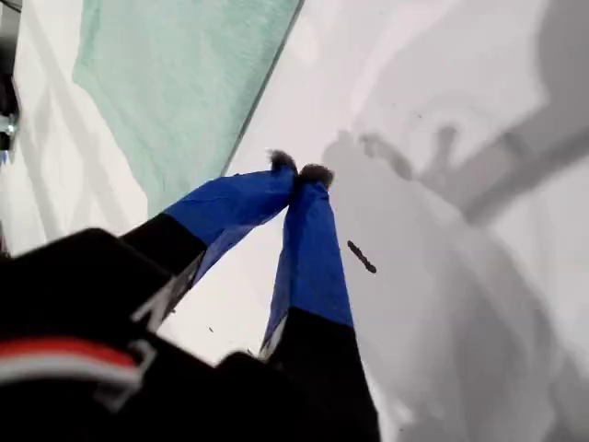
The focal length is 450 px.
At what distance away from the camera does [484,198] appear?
0.142 m

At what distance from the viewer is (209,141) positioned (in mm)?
244

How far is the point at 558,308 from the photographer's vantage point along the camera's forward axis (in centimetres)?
13.2

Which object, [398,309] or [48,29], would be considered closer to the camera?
[398,309]

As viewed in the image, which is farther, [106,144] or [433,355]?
[106,144]

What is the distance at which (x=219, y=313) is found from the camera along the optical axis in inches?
10.08

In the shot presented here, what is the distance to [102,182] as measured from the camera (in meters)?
0.377

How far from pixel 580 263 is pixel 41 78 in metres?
0.509

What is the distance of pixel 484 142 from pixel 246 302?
0.473 feet

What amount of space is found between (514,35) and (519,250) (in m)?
0.062

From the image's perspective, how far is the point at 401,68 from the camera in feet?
0.516

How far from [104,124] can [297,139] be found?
0.726 ft

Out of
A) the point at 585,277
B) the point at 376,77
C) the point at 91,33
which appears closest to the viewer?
the point at 585,277

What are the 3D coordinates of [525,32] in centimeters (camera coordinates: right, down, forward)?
(6.6, -5.3, 12.8)

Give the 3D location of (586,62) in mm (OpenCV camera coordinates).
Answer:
(77, -41, 118)

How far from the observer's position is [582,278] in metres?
0.127

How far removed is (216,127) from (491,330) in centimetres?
16.2

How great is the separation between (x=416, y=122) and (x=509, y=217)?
44 millimetres

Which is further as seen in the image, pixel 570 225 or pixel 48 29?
pixel 48 29

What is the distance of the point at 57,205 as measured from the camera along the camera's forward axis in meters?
0.482

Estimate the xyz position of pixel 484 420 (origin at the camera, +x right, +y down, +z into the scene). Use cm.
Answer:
(6.4, 6.6, 15.1)

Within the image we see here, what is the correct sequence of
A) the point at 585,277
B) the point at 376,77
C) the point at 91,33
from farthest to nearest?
the point at 91,33, the point at 376,77, the point at 585,277

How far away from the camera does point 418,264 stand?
0.530 feet
